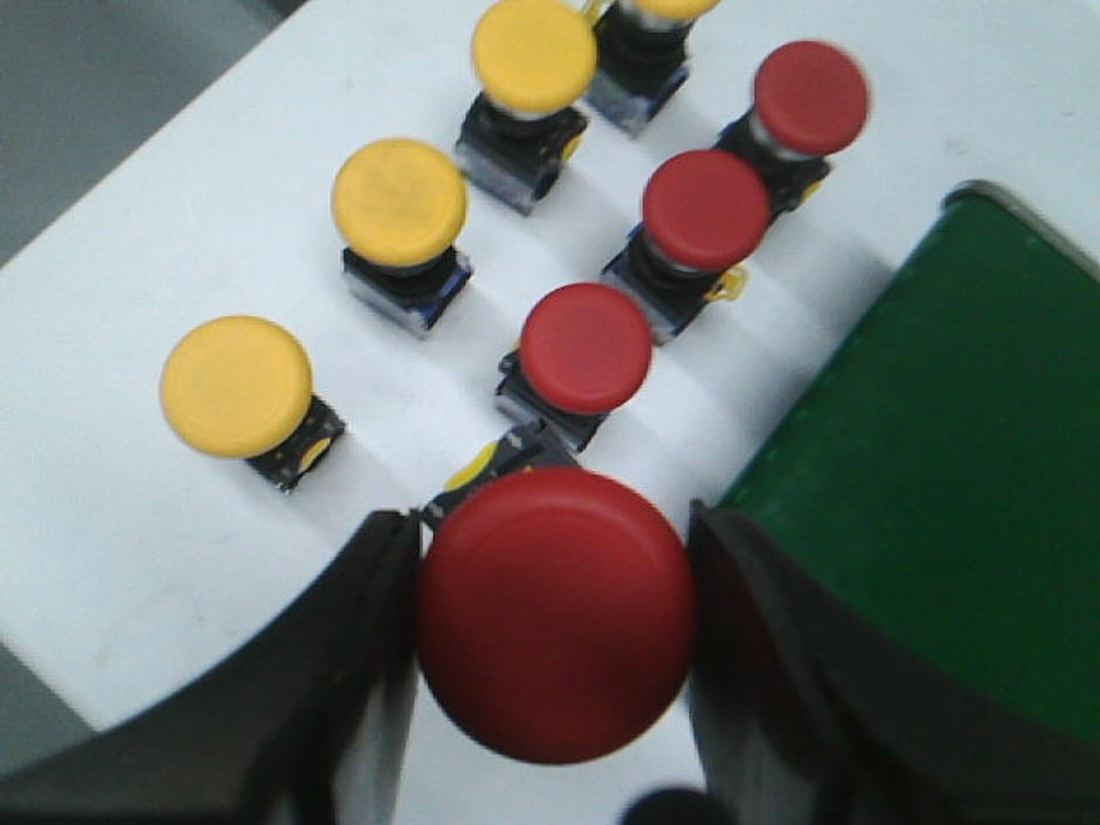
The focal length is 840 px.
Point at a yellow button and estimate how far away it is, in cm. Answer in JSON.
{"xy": [238, 377], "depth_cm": 22.2}
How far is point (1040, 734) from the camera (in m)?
0.068
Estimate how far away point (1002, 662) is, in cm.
23.6
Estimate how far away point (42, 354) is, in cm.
28.9
